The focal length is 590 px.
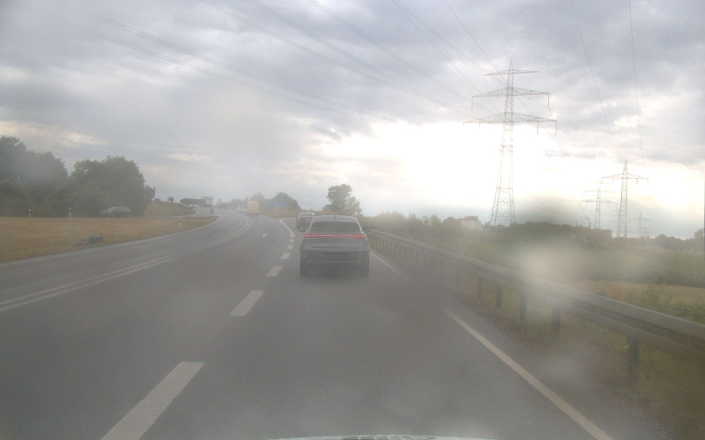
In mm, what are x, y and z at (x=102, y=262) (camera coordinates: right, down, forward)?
(-8148, 1402, 18898)

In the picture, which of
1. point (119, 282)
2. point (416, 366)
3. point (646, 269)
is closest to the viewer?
point (416, 366)

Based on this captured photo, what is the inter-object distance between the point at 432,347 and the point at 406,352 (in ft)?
1.40

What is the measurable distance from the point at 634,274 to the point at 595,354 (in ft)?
156

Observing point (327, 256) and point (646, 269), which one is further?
point (646, 269)

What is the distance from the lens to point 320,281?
13713mm

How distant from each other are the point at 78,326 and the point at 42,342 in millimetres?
980

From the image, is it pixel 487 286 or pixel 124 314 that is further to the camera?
pixel 487 286

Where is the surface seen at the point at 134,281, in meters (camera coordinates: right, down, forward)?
(-5.24, 1.46, 13.88)

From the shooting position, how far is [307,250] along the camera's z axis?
13.7 m

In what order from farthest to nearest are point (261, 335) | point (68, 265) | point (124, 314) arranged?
point (68, 265)
point (124, 314)
point (261, 335)

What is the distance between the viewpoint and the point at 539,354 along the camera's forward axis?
22.1ft

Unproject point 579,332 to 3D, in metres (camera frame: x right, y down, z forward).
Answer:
(3.20, 1.61, 8.57)

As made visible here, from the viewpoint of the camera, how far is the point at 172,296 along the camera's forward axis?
1122 cm

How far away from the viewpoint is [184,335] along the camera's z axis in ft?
25.1

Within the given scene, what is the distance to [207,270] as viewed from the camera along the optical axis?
1623 cm

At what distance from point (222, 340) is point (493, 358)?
3.27m

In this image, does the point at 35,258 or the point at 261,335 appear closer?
the point at 261,335

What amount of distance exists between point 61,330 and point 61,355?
5.70 ft

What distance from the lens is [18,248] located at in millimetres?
25682

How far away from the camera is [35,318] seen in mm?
8926

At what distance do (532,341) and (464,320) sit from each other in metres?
1.34

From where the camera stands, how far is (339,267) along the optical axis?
45.1ft
